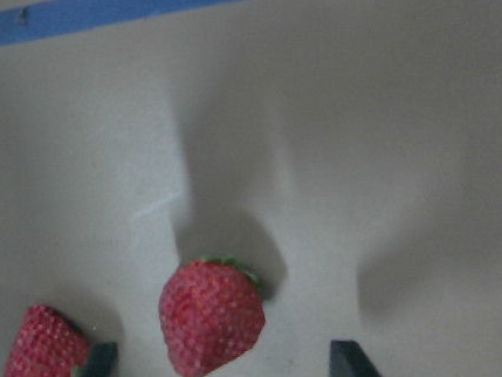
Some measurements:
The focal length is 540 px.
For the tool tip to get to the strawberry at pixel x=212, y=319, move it 4 mm to the left, 19 mm up and 9 mm back.
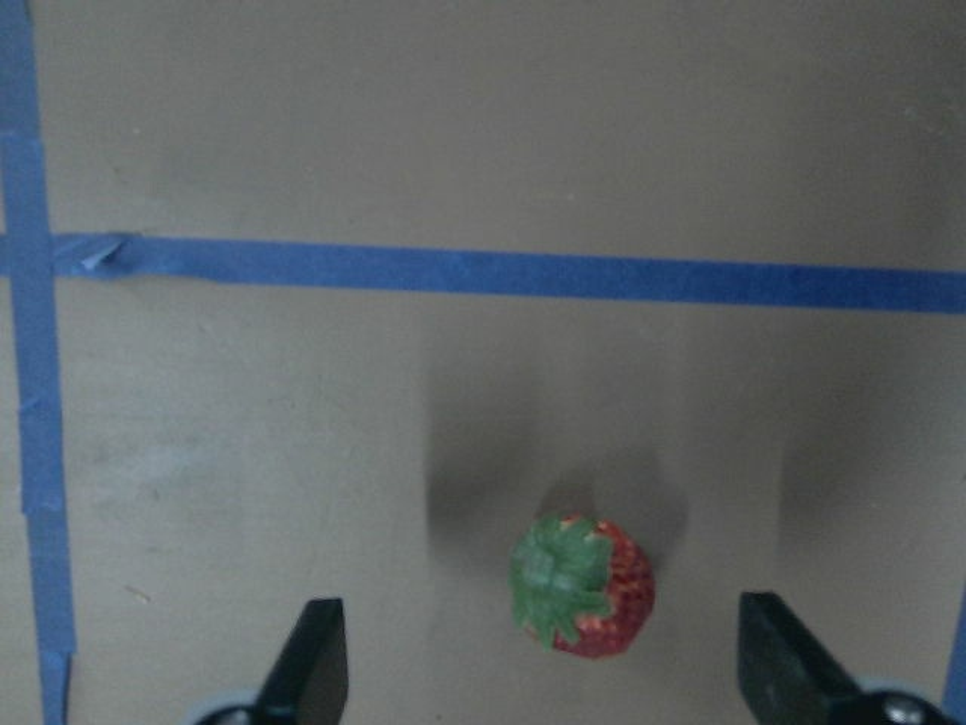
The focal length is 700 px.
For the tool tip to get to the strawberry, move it 9 mm to the right, 14 mm up and 10 mm back.
